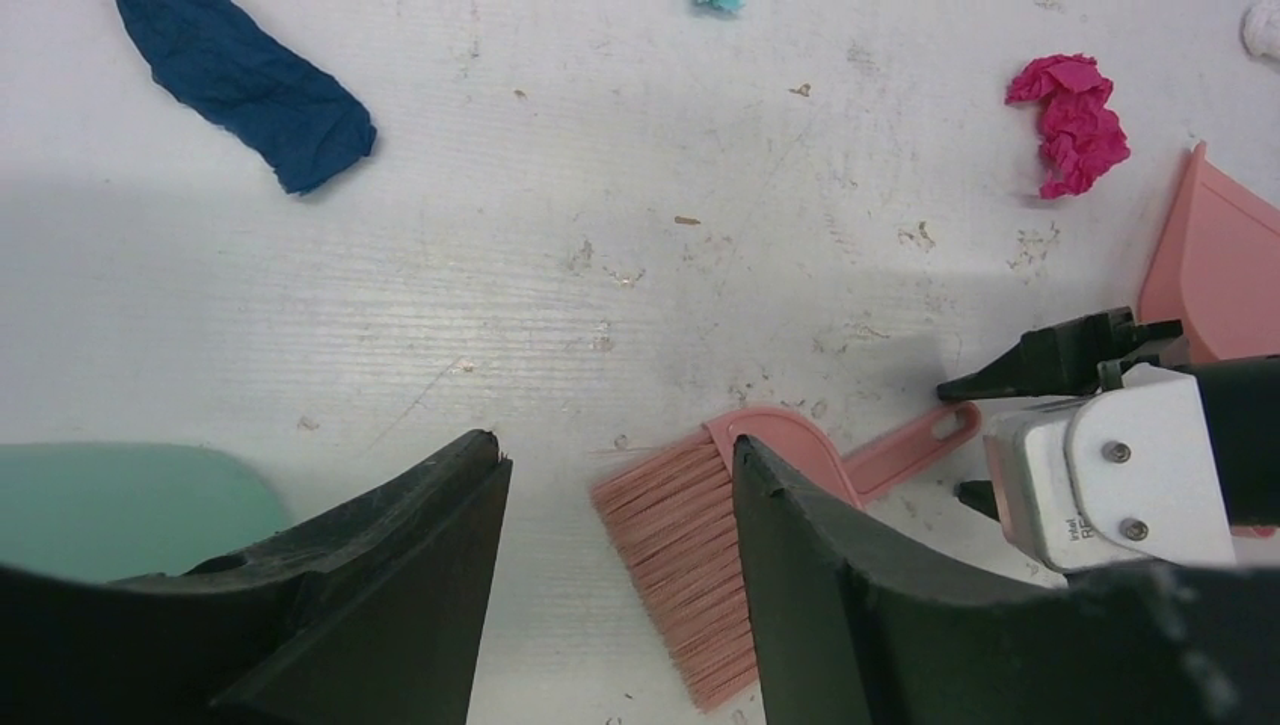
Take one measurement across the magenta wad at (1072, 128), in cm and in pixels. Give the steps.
Real size ≈ 7.1 cm
Edges: (1046, 58), (1093, 185)
Size in pixels = sqrt((1093 - 1046)^2 + (185 - 58)^2) = 135 px
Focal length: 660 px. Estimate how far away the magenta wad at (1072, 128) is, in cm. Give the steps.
Depth = focal length * real size / size in pixels = 660 * 7.1 / 135 = 34.7 cm
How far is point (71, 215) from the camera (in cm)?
26.8
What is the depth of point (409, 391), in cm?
28.9
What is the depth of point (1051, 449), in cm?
17.8
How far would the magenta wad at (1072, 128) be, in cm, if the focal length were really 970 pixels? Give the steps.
Depth = focal length * real size / size in pixels = 970 * 7.1 / 135 = 51.0 cm
